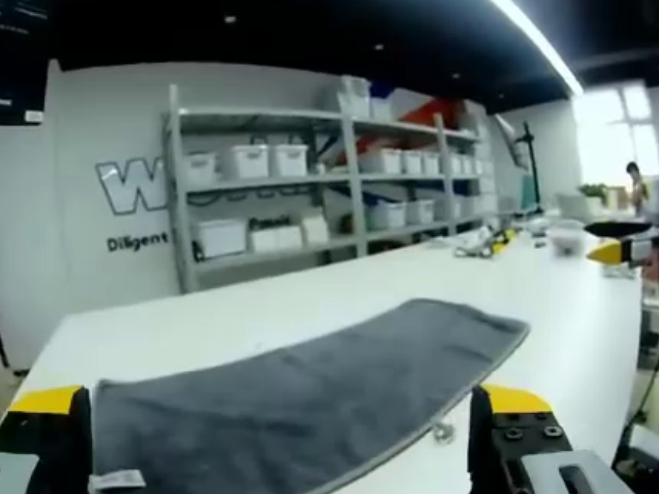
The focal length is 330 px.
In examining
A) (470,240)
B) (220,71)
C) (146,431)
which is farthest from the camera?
(220,71)

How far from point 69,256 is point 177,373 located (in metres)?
2.315

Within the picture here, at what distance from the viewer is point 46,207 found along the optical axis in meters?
1.711

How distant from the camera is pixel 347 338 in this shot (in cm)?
59.5

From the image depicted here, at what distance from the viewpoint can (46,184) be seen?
169.9 centimetres

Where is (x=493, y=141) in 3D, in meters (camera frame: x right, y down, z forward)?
(3.080, -1.880, 5.244)

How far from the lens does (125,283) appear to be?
2256 millimetres

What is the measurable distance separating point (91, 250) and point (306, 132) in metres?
2.319

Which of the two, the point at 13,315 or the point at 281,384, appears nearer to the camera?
the point at 281,384

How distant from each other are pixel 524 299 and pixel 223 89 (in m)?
3.008

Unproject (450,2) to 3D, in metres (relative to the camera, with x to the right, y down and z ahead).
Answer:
(1.261, -2.265, 2.287)

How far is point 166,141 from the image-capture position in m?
2.441

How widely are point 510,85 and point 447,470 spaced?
18.233 feet

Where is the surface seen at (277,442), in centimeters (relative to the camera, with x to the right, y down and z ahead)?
(-4.9, 21.3, 30.6)

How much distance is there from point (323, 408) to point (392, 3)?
10.212ft

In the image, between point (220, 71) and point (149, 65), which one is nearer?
point (149, 65)

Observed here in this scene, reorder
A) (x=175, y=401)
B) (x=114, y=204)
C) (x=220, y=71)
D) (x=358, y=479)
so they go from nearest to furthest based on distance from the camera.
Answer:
(x=358, y=479) → (x=175, y=401) → (x=114, y=204) → (x=220, y=71)

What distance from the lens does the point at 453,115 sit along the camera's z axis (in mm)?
4785

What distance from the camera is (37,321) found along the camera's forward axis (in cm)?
166.1

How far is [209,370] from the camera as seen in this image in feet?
1.604

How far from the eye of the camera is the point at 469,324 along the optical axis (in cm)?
57.3

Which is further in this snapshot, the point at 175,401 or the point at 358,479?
the point at 175,401

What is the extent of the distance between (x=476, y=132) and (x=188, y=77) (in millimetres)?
4020
